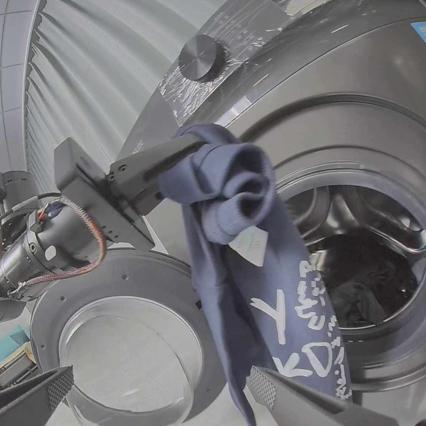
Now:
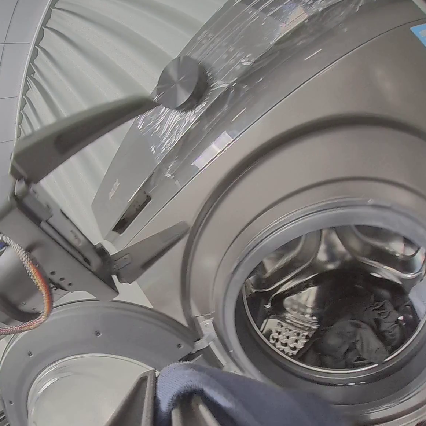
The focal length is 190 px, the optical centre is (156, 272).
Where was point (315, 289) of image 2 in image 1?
[324, 252]
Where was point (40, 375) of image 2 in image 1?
[71, 318]
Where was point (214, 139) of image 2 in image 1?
[232, 105]
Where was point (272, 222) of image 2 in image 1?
[281, 178]
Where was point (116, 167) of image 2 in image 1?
[140, 127]
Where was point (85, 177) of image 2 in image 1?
[99, 139]
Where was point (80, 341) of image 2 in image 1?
[109, 285]
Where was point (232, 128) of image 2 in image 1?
[248, 96]
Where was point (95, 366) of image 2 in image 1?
[121, 308]
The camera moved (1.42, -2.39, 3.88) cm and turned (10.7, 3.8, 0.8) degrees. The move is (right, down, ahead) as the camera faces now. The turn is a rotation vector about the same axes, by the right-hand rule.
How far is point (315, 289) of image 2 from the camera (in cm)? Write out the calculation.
In image 1: (324, 252)
Lens distortion: too large to triangulate
Depth by eye ≈ 41.7 cm
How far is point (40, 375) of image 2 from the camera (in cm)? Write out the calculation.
In image 1: (71, 318)
Lens distortion: too large to triangulate
Depth by eye ≈ 27.2 cm
